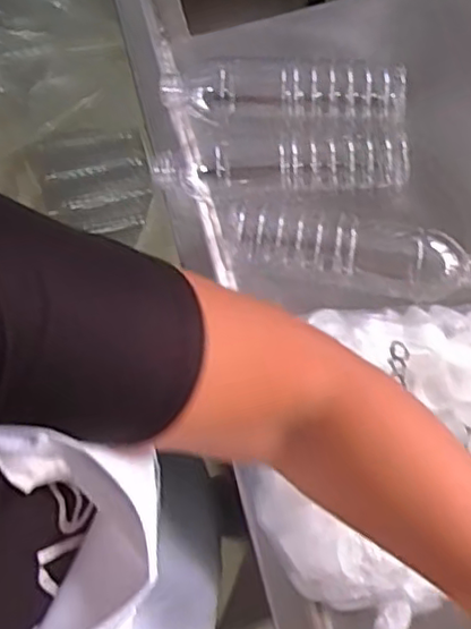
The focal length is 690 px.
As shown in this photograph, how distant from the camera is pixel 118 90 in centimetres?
115.9

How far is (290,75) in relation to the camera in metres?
0.55

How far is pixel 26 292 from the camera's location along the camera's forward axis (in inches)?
10.22

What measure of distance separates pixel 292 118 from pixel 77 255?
13.75 inches

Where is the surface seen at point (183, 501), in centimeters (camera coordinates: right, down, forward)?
(-4.1, 15.8, 63.8)

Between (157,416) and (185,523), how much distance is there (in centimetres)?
36.5

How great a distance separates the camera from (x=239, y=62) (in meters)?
0.57

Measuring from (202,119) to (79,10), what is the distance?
59.8 centimetres

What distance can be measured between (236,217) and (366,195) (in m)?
0.11

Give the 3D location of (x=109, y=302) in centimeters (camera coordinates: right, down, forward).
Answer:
(-4.9, -0.7, 28.4)

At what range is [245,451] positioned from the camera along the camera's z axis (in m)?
0.35

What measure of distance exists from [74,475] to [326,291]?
0.31m

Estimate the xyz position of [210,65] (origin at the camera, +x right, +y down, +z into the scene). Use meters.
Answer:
(-0.021, -0.211, 0.561)

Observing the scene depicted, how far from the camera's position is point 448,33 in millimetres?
630

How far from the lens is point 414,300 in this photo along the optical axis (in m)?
0.53

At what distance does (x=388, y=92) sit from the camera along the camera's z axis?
1.828 feet

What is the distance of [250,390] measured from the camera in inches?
12.08

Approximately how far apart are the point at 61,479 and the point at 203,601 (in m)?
0.23
